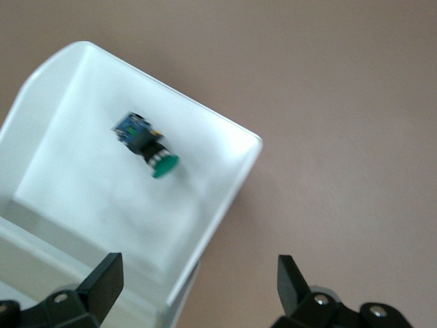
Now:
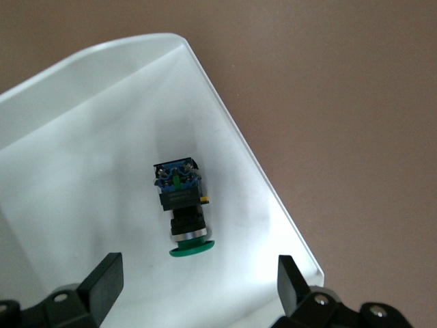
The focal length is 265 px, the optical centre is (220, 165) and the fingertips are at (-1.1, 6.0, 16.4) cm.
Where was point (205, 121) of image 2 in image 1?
[133, 87]
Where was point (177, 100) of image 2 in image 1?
[107, 84]
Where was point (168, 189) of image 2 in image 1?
[130, 139]
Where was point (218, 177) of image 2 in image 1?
[161, 117]
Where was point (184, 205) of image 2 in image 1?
[144, 142]
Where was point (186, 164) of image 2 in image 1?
[131, 118]
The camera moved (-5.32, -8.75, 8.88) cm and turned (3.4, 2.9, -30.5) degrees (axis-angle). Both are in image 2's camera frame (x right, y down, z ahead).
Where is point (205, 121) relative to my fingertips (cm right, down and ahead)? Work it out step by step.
In image 1: (133, 87)
Lens distortion: small
With the camera's turn undone = (133, 87) rotated by (-3.4, -2.9, 30.5) degrees = (168, 66)
Shift in y = 66 − 121 = -55 px
Pixels from centre = 66 − 165 = -99 px
Depth = (focal length × move down − pixels from centre × move ahead) / shift = (265 × (-8.75) − (-99) × 8.88) / (-55) = (-2318.75 − (-879.12)) / (-55) = -1439.63 / (-55) = 26.2 cm
Right of the camera = (x − centre x) × depth / focal length = (205 − 220) × 26.2 / 265 = -1.5 cm
Down from the camera = (y − centre y) × depth / focal length = (121 − 165) × 26.2 / 265 = -4.4 cm
From the fingertips = (right, down, depth) − fingertips = (-1.5, -4.4, 26.2) − (-1.1, 6.0, 16.4) = (-0.4, -10.4, 9.8) cm
Between the fingers? no
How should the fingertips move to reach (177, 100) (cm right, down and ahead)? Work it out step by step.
In image 1: (107, 84)
Lens distortion: small
With the camera's turn undone = (107, 84) rotated by (-3.4, -2.9, 30.5) degrees = (147, 50)
Shift in y = 50 − 100 = -50 px
Pixels from centre = 50 − 165 = -115 px
Depth = (focal length × move down − pixels from centre × move ahead) / shift = (265 × (-8.75) − (-115) × 8.88) / (-50) = (-2318.75 − (-1021.2)) / (-50) = -1297.55 / (-50) = 26.0 cm
Right of the camera = (x − centre x) × depth / focal length = (177 − 220) × 26.0 / 265 = -4.2 cm
Down from the camera = (y − centre y) × depth / focal length = (100 − 165) × 26.0 / 265 = -6.4 cm
From the fingertips = (right, down, depth) − fingertips = (-4.2, -6.4, 26.0) − (-1.1, 6.0, 16.4) = (-3.1, -12.4, 9.6) cm
Between the fingers? no
